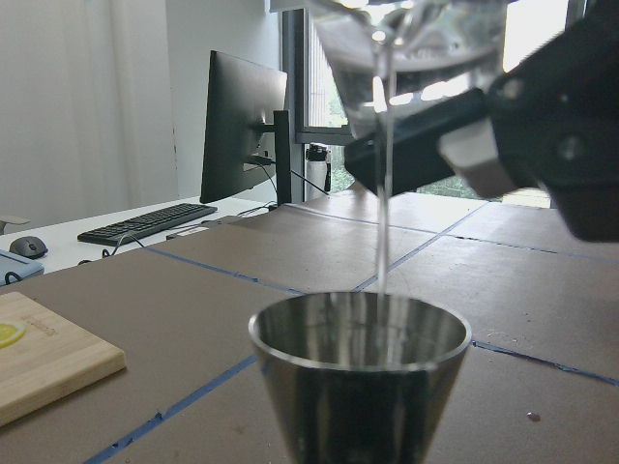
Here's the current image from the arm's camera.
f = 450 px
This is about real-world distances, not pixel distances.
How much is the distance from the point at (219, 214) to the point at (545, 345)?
115.8 cm

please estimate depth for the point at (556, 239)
86.1 cm

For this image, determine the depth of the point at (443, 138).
18.1 cm

